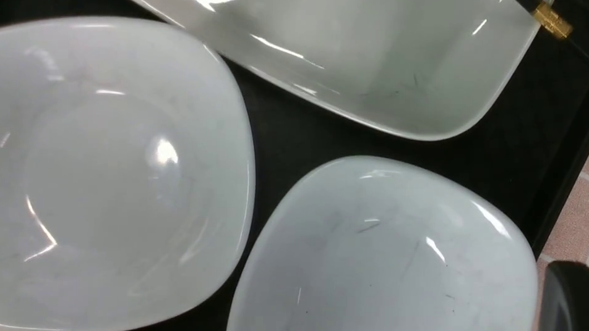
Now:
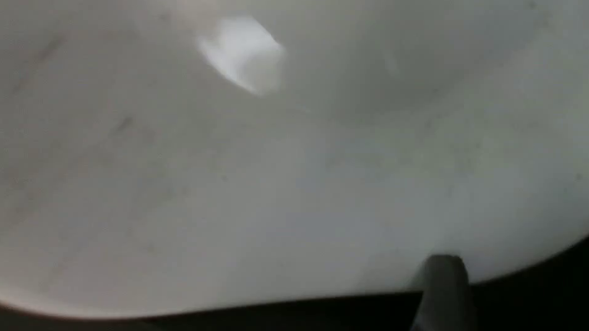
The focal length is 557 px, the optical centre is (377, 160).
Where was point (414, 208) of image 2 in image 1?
[163, 279]
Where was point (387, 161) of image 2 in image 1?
[155, 261]
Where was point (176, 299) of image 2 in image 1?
[39, 319]
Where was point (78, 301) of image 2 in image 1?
out of view
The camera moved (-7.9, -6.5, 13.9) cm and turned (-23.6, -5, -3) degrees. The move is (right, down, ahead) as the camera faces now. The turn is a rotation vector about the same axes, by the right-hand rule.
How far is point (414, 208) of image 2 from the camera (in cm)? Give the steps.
Match in image 1: (163, 279)
Lens distortion: small
Without the rotation = (163, 279) rotated by (23.6, 5, 3) degrees = (218, 36)
Disparity in x = 218 − 414 = -196 px
Pixels from centre = 218 − 377 = -159 px
Depth = (focal length × move right − pixels from centre × move ahead) / disparity = (557 × (-7.9) − (-159) × 13.9) / (-196) = (-4400.3 − (-2210.1)) / (-196) = -2190.2 / (-196) = 11.2 cm
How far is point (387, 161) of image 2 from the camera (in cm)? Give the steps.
Match in image 1: (155, 261)
Lens distortion: small
Without the rotation = (155, 261) rotated by (23.6, 5, 3) degrees = (208, 18)
Disparity in x = 208 − 387 = -179 px
Pixels from centre = 208 − 377 = -169 px
Depth = (focal length × move right − pixels from centre × move ahead) / disparity = (557 × (-7.9) − (-169) × 13.9) / (-179) = (-4400.3 − (-2349.1)) / (-179) = -2051.2 / (-179) = 11.5 cm
